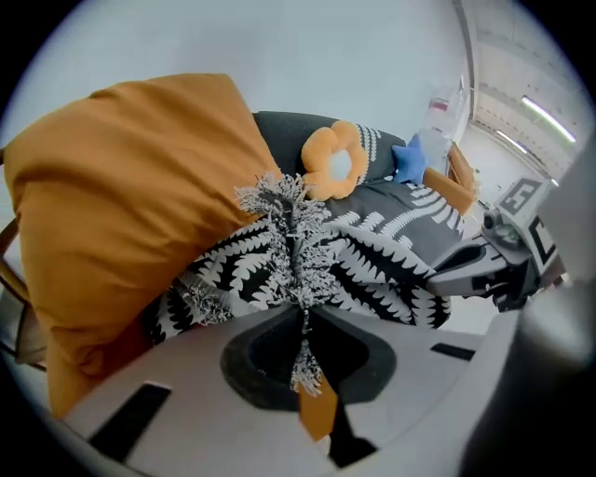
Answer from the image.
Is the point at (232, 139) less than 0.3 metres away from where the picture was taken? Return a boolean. True
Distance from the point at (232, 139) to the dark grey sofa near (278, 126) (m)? 0.238 metres
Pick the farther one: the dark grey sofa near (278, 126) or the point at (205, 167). The dark grey sofa near (278, 126)
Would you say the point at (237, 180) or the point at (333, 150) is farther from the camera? The point at (333, 150)
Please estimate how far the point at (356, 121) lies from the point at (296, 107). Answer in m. 0.353 metres
